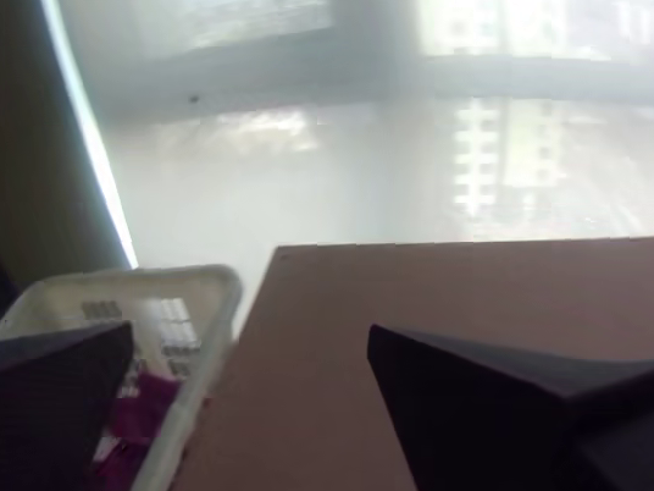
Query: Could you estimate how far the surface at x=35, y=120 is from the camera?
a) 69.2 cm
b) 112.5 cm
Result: a
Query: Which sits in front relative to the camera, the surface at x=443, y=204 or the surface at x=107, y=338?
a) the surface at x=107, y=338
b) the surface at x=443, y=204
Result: a
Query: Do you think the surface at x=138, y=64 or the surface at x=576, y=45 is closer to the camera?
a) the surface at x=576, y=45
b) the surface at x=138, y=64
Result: a
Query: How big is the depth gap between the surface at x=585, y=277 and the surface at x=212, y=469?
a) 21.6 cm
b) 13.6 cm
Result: b
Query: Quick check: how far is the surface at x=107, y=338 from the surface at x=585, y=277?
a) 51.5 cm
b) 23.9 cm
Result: a
